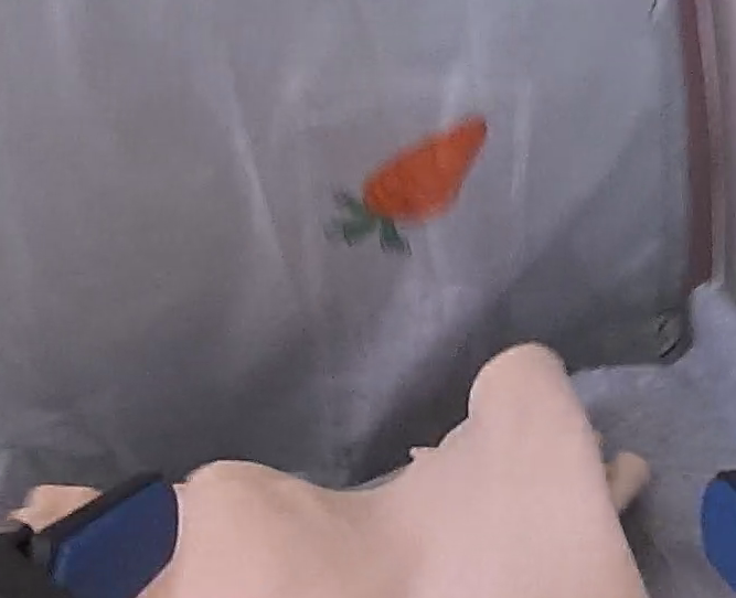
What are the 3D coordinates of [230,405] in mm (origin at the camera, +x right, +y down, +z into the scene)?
(-55, 42, 319)

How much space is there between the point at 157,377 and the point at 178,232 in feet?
0.206

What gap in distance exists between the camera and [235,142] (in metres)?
0.275

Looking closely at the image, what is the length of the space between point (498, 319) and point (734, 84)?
0.400 ft

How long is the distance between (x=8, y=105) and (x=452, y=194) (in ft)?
0.533

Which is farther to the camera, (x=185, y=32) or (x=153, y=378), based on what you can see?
(x=153, y=378)

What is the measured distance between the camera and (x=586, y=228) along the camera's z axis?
11.18 inches

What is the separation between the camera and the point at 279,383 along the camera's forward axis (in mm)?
311

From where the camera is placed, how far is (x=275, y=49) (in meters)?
0.267

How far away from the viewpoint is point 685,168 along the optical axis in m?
0.284

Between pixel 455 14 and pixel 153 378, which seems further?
pixel 153 378

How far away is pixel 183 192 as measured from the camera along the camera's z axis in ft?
0.915

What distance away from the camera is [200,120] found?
27.3cm

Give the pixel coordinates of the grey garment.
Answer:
(717, 427)

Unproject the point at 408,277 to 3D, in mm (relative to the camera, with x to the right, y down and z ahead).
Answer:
(14, -8, 289)

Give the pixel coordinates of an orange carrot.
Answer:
(425, 171)

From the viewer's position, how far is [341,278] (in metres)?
0.290

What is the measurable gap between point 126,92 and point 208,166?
39mm
